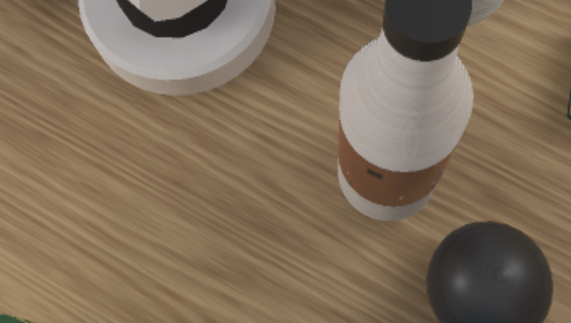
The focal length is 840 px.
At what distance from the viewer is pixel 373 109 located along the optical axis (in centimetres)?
34.8

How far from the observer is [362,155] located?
0.39 m

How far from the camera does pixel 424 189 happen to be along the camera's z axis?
1.426 feet

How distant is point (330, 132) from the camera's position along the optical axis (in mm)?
515

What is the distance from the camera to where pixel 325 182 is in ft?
1.66

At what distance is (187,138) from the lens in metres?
0.52
